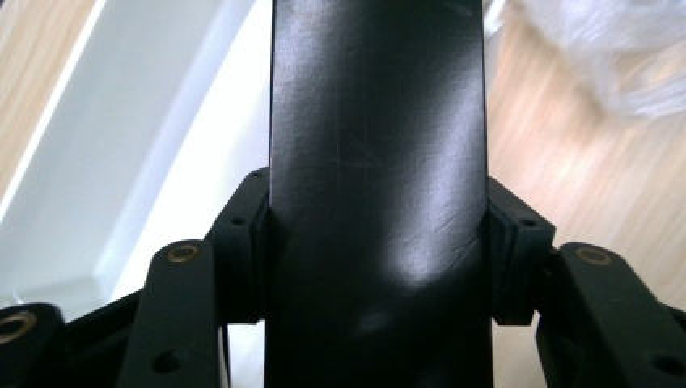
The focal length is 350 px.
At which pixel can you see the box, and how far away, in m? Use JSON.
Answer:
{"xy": [377, 162], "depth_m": 0.087}

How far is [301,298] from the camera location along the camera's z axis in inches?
3.33

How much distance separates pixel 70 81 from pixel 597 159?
0.316m

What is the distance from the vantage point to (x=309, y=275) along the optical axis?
0.279 ft

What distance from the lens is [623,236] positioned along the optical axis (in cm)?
21.9

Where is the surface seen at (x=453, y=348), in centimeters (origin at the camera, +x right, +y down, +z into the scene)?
(2.7, 3.7, 8.4)

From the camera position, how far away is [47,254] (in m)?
0.233

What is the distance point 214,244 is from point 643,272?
0.848ft

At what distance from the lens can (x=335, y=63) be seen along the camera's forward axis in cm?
8.9

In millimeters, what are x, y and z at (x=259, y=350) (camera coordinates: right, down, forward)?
(-59, 109, 245)

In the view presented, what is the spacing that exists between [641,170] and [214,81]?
29.3cm

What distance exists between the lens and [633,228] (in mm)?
218

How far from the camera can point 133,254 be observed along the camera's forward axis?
10.35 inches

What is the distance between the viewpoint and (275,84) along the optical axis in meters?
0.089

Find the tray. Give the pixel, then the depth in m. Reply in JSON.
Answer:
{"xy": [122, 162], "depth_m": 0.246}

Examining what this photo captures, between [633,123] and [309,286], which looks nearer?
[309,286]

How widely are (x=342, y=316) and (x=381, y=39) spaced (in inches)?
2.75

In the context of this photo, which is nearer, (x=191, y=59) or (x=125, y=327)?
(x=125, y=327)

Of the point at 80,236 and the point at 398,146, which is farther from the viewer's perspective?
the point at 80,236
